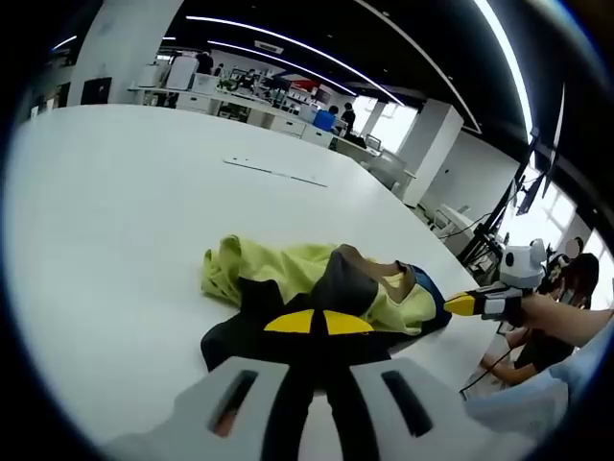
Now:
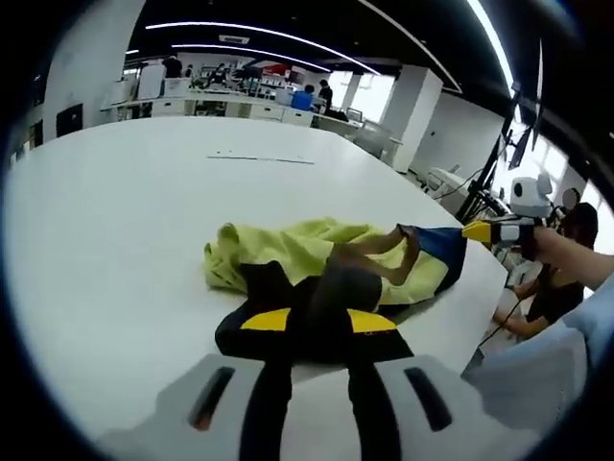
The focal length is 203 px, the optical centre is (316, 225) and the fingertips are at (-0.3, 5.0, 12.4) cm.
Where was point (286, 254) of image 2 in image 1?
[284, 274]
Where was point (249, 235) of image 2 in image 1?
[252, 251]
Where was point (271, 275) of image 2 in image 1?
[267, 293]
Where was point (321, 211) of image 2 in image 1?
[325, 236]
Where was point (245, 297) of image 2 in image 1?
[237, 309]
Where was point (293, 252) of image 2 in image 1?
[291, 274]
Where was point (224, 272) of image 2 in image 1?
[221, 282]
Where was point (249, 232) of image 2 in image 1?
[252, 248]
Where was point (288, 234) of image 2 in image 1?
[289, 256]
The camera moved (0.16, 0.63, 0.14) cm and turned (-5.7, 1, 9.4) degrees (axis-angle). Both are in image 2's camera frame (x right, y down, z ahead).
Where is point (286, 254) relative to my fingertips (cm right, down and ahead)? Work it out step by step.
In image 1: (284, 274)
Lens distortion: small
With the camera's turn undone = (284, 274) rotated by (5.7, -1, -9.4) degrees = (288, 258)
Disparity in y = 258 − 254 = 4 px, too small to triangulate
Depth by eye ≈ 19.3 cm
Right of the camera ≈ -3.0 cm
Down from the camera ≈ 2.8 cm
Offset = (right, down, depth) − fingertips = (-3.0, 2.8, 19.3) − (-0.3, 5.0, 12.4) = (-2.7, -2.2, 6.9) cm
Between the fingers? no
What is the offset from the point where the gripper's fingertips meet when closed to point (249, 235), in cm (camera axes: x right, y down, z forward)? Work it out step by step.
In image 1: (252, 251)
Lens distortion: small
With the camera's turn undone = (252, 251) rotated by (5.7, -1, -9.4) degrees = (252, 241)
Disparity in y = 241 − 235 = 6 px, too small to triangulate
Depth by eye ≈ 17.4 cm
Right of the camera ≈ -6.0 cm
Down from the camera ≈ 0.9 cm
Offset = (right, down, depth) − fingertips = (-6.0, 0.9, 17.4) − (-0.3, 5.0, 12.4) = (-5.7, -4.1, 5.0) cm
Between the fingers? no
